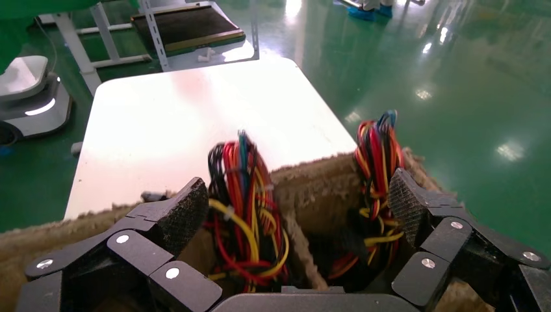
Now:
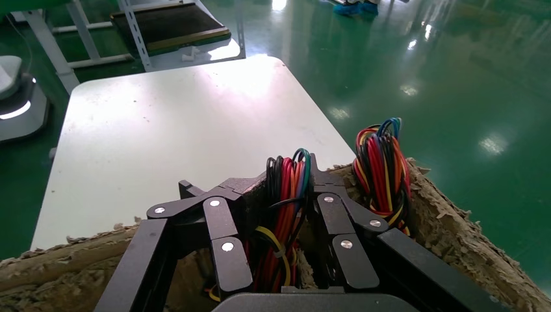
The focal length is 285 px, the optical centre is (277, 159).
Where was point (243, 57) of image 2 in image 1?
[257, 58]
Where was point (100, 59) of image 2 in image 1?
[120, 59]
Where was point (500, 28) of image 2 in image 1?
[519, 31]
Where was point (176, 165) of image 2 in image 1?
[191, 159]
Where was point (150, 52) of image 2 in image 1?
[167, 53]
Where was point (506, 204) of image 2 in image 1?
[519, 210]
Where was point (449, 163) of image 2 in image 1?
[461, 167]
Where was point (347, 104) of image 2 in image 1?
[358, 105]
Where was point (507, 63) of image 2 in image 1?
[525, 67]
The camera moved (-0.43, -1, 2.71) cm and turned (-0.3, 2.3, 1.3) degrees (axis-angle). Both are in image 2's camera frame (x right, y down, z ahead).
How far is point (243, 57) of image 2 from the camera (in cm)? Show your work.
Same point in image 1: (257, 58)
Lens distortion: small
With the camera's turn undone = (257, 58) rotated by (0.3, -2.3, -1.3) degrees = (243, 57)
Parallax in x = 243 − 243 = 0 px, too small to triangulate
Depth ≈ 149.8 cm
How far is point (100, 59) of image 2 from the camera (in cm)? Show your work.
Same point in image 1: (120, 59)
Lens distortion: small
With the camera's turn undone = (120, 59) rotated by (0.3, -2.3, -1.3) degrees = (102, 59)
Parallax in x = 102 − 100 = 2 px, too small to triangulate
Depth ≈ 207.9 cm
